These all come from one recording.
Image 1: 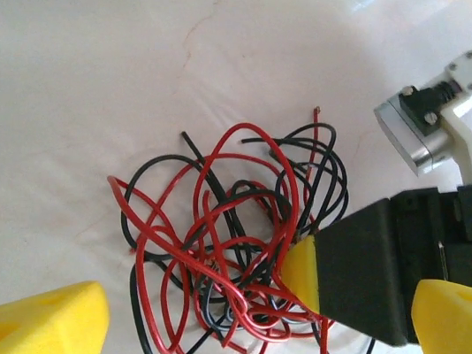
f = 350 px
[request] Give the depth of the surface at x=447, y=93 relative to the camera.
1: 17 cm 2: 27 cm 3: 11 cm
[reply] 1
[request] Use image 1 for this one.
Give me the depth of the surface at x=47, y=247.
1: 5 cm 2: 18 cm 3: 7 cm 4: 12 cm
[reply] 2
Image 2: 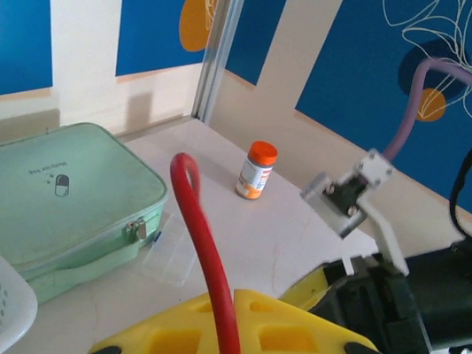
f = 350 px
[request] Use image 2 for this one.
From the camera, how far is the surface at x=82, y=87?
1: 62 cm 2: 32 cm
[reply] 1
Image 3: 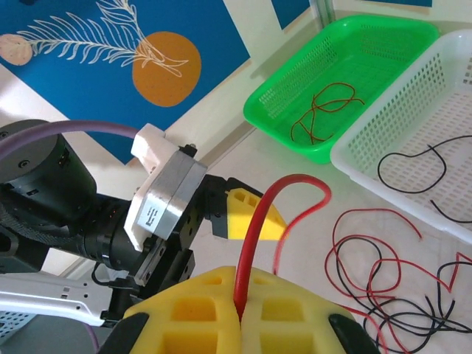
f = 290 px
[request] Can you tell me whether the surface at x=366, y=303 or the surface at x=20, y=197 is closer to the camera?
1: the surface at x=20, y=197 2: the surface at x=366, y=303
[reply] 1
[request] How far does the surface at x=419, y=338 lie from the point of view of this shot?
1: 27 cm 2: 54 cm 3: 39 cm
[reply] 3
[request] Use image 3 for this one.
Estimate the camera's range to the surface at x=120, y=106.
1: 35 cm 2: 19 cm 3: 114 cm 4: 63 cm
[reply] 4
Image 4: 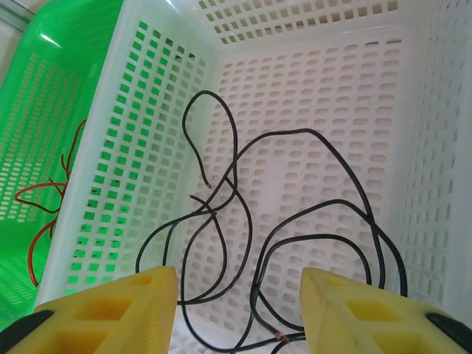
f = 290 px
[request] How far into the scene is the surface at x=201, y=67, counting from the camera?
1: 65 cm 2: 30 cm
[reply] 2
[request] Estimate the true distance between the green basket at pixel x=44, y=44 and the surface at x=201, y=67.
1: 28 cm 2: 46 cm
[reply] 1
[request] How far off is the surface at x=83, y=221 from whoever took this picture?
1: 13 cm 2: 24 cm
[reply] 2
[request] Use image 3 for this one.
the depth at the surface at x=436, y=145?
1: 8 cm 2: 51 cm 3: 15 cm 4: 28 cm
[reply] 2
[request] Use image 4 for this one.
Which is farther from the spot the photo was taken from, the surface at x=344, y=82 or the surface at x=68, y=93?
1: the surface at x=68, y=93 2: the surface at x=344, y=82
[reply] 1
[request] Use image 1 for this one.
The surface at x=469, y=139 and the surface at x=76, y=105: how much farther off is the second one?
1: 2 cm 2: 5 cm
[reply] 2
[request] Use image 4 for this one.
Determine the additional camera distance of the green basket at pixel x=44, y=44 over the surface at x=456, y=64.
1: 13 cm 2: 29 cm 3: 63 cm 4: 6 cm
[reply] 2
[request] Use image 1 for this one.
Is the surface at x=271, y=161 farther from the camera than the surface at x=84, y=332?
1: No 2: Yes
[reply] 2
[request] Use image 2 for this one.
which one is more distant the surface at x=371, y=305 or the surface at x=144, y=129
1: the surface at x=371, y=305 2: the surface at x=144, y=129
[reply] 2
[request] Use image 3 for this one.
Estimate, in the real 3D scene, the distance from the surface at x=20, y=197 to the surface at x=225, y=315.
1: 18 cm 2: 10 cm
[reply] 1
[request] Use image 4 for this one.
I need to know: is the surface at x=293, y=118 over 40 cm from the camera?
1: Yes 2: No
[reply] 2
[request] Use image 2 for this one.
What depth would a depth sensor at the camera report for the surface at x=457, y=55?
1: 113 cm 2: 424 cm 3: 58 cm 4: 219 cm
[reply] 3
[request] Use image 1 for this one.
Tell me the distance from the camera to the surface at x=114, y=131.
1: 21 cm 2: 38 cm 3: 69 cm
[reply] 1
